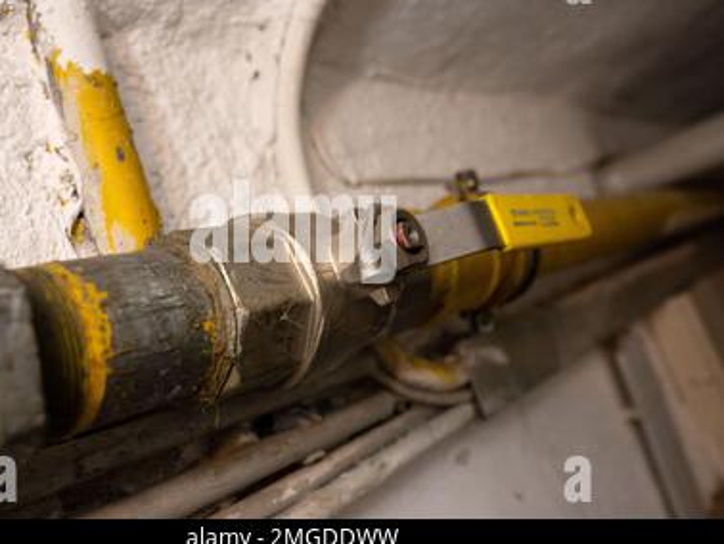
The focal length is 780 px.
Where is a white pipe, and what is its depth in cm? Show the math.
Location: (249, 466)
Endpoints: (89, 516), (395, 401)
Size in the image = √((395 − 89)² + (516 − 401)²) = 327 px
Physical size ≈ 17.3 cm
Depth = focal length × physical size ÷ size in the image = 780 × 17.3 ÷ 327 = 41.3 cm
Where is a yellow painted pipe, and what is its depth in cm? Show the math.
Location: (106, 158)
Endpoints: (58, 52), (135, 249)
Size in the image = √((135 − 58)² + (249 − 52)²) = 212 px
Physical size ≈ 11.5 cm
Depth = focal length × physical size ÷ size in the image = 780 × 11.5 ÷ 212 = 42.3 cm
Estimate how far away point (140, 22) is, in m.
0.485
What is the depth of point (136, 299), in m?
0.320
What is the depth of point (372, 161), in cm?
58.7
